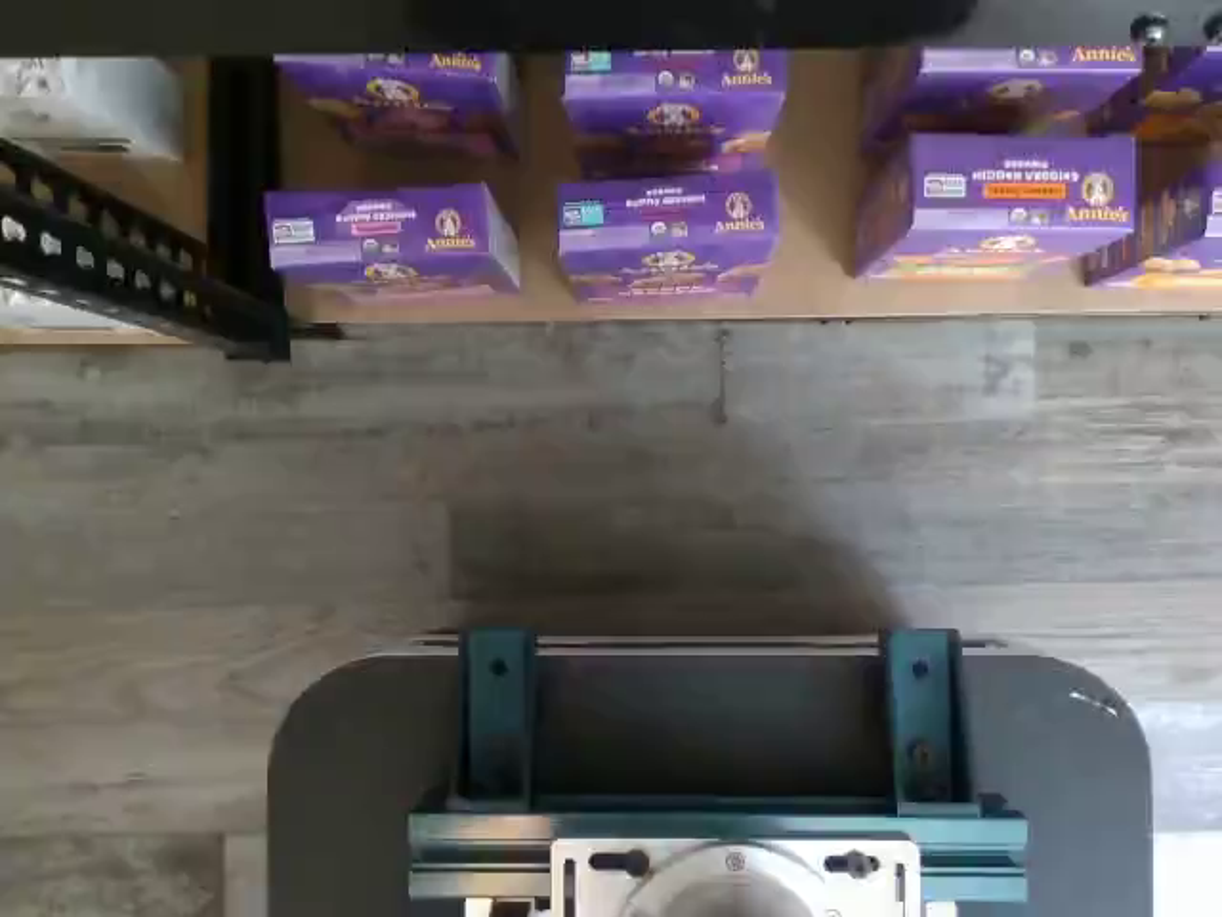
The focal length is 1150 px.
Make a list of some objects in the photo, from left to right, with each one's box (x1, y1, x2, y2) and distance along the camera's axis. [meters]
white package: [0, 57, 183, 160], 0.831 m
white package: [0, 287, 134, 331], 0.820 m
purple Annie's box: [265, 183, 519, 296], 0.721 m
purple Annie's box: [275, 52, 517, 157], 0.777 m
purple Annie's box: [559, 170, 779, 302], 0.717 m
purple Annie's box: [563, 50, 787, 178], 0.744 m
purple Annie's box: [855, 134, 1136, 279], 0.712 m
purple Annie's box: [863, 46, 1142, 145], 0.750 m
purple Annie's box: [1083, 147, 1222, 292], 0.756 m

